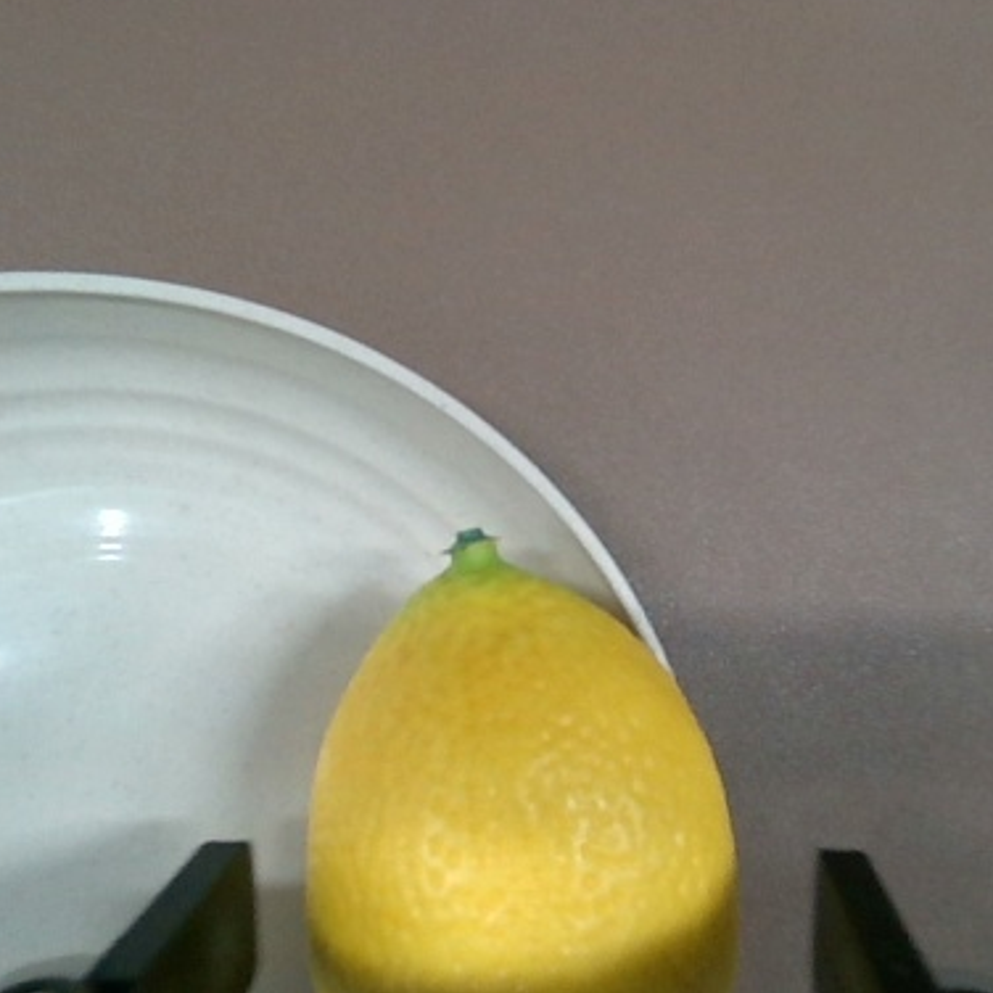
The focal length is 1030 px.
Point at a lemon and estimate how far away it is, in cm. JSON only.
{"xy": [524, 883], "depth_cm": 12.2}
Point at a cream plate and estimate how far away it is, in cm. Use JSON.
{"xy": [91, 532], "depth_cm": 16.5}
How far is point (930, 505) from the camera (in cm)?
21.9
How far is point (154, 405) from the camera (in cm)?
16.3
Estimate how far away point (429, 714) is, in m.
0.130
